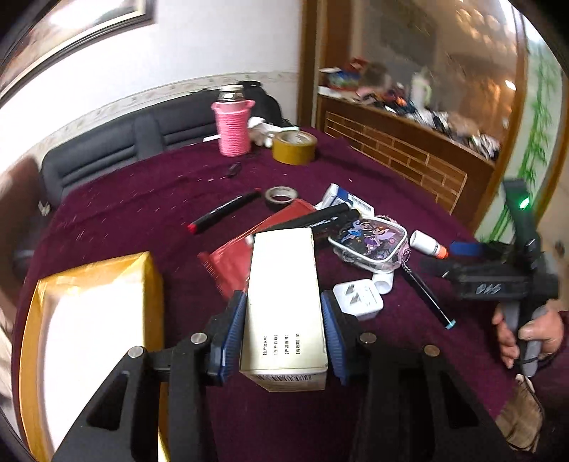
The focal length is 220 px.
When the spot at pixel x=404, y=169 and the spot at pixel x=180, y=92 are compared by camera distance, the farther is the spot at pixel x=180, y=92.
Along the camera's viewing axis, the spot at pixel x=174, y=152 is 563 millimetres out.
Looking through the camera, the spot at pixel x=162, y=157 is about 539 millimetres away.
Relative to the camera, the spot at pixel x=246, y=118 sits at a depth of 475 millimetres.
